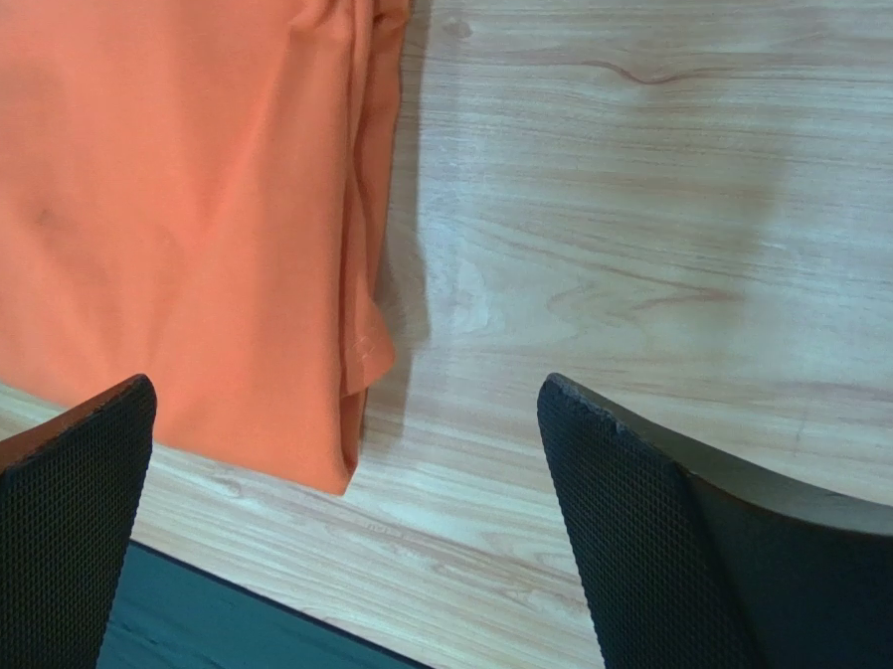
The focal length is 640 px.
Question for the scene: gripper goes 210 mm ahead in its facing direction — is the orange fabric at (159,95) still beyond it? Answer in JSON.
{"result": false}
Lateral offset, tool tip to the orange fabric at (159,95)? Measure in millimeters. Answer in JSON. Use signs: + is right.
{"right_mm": -70}
